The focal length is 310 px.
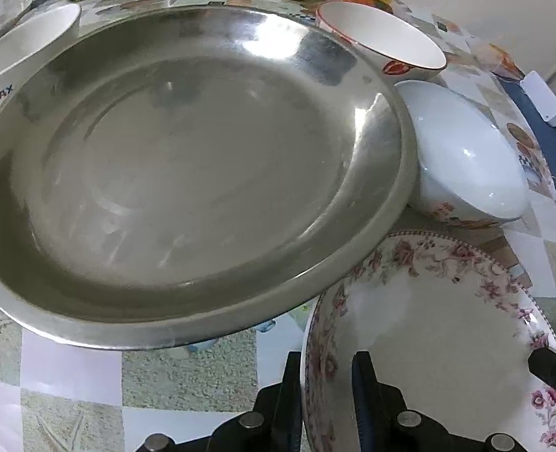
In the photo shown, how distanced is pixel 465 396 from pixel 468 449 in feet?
0.324

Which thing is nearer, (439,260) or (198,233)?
(198,233)

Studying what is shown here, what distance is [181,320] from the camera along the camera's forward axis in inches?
3.09

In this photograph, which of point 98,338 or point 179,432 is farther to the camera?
point 179,432

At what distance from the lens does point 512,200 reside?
0.159 m

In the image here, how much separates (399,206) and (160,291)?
97mm

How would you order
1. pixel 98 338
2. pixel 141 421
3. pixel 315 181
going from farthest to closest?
pixel 315 181
pixel 141 421
pixel 98 338

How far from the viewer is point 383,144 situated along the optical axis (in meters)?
0.143

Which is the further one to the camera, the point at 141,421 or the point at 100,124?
the point at 100,124

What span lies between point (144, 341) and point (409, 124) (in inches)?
5.75

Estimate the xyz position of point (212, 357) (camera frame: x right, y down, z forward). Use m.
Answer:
(-0.032, 0.059, 0.133)

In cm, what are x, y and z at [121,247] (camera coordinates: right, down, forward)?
(-7.0, 0.7, 12.4)

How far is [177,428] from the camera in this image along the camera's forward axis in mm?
113

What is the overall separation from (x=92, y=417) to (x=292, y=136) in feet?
0.582

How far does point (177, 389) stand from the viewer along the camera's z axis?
122 mm

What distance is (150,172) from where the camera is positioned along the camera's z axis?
0.482ft

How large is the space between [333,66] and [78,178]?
0.532ft

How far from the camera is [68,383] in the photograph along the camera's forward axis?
0.113 m

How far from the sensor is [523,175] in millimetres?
164

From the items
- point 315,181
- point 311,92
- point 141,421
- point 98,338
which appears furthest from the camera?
point 311,92

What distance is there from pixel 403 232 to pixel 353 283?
1.63 inches

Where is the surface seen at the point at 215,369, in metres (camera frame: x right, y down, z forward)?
(-0.030, 0.065, 0.130)

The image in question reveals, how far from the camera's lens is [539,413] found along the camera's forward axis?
10.9 centimetres
